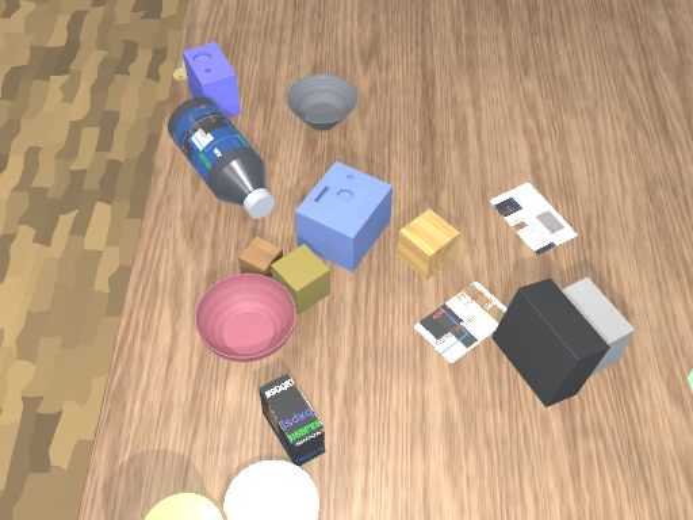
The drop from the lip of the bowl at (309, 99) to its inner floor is 27mm.
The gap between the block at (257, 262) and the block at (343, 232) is 30mm.
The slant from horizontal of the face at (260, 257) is 1°.
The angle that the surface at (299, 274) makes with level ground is 0°.
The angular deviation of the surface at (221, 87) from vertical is 0°.
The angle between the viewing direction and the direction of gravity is 37°.
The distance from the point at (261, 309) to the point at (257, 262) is 47mm.
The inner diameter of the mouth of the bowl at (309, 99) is 79mm.
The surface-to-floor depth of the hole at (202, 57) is 5mm.
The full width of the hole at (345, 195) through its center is 16mm.
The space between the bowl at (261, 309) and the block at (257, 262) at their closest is 10mm.
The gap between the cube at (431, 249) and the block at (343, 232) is 28mm.
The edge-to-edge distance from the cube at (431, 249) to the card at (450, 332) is 32mm.
